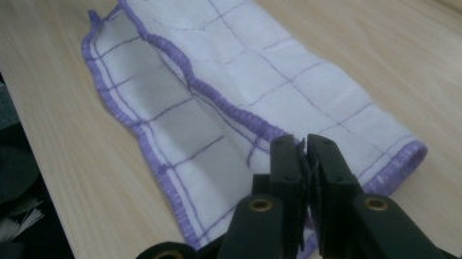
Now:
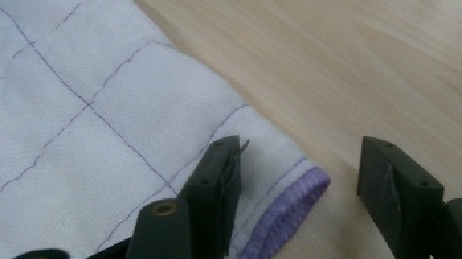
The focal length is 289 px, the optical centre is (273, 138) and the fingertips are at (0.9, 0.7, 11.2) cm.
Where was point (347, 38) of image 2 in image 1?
[427, 84]
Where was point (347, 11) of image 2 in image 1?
[428, 66]
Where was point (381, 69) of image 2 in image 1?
[450, 106]
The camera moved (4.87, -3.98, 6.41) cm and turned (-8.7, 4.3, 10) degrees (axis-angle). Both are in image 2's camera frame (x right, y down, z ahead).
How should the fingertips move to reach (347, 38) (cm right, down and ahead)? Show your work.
In image 1: (427, 84)
Lens distortion: small
With the camera's turn undone = (427, 84) rotated by (8.7, -4.3, -10) degrees = (391, 15)
Parallax in x = 391 - 347 = 44 px
Pixels from centre = 391 - 273 = 118 px
Depth = (focal length × move right - pixels from centre × move ahead) / parallax = (289 × 4.87 - 118 × 6.41) / 44 = (1407.43 - 756.38) / 44 = 651.05 / 44 = 14.8 cm
Right of the camera = (x - centre x) × depth / focal length = (347 - 273) × 14.8 / 289 = 3.8 cm
Down from the camera = (y - centre y) × depth / focal length = (38 - 138) × 14.8 / 289 = -5.1 cm
Offset = (right, down, depth) - fingertips = (3.8, -5.1, 14.8) - (0.9, 0.7, 11.2) = (2.9, -5.8, 3.6) cm
Would the fingertips close on that exact spot? no
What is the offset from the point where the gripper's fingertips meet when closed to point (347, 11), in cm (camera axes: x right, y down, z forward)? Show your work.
In image 1: (428, 66)
Lens distortion: small
With the camera's turn undone = (428, 66) rotated by (8.7, -4.3, -10) degrees = (390, -4)
Parallax in x = 390 - 347 = 43 px
Pixels from centre = 390 - 273 = 117 px
Depth = (focal length × move right - pixels from centre × move ahead) / parallax = (289 × 4.87 - 117 × 6.41) / 43 = (1407.43 - 749.97) / 43 = 657.46 / 43 = 15.3 cm
Right of the camera = (x - centre x) × depth / focal length = (347 - 273) × 15.3 / 289 = 3.9 cm
Down from the camera = (y - centre y) × depth / focal length = (11 - 138) × 15.3 / 289 = -6.7 cm
Offset = (right, down, depth) - fingertips = (3.9, -6.7, 15.3) - (0.9, 0.7, 11.2) = (3.0, -7.4, 4.1) cm
Would the fingertips close on that exact spot? no
